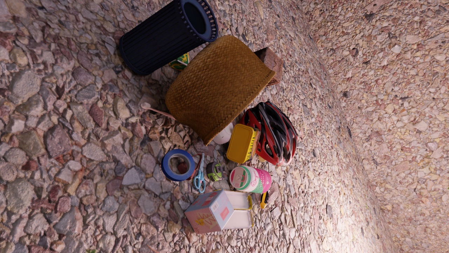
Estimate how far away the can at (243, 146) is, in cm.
115.0
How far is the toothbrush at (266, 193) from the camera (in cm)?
128.7
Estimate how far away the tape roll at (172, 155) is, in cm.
89.4
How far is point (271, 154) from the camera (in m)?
1.330
